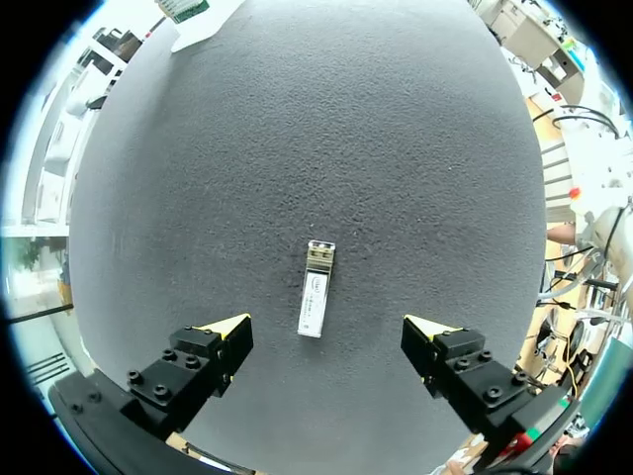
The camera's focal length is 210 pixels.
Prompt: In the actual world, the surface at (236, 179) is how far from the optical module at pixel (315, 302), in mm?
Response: About 90 millimetres apart.

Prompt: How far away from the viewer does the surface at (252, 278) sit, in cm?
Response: I'd estimate 11.9 centimetres.

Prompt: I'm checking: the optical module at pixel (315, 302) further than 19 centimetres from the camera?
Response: no

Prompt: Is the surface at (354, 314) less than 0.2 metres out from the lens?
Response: yes

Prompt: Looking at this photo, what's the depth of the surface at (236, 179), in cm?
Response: It's 12.1 centimetres away.

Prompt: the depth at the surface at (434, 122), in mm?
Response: Roughly 114 millimetres from the viewpoint.

